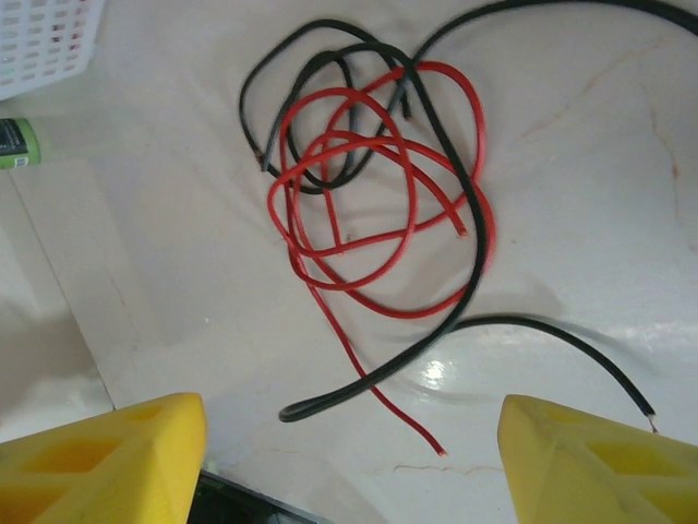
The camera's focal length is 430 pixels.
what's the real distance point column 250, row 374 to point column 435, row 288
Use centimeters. 18.5 centimeters
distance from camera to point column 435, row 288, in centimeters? 18.4 centimeters
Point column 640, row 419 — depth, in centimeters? 14.7 centimeters
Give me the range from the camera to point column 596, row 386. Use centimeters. 15.3 centimeters
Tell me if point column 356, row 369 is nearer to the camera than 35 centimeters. yes
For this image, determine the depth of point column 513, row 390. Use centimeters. 17.6 centimeters
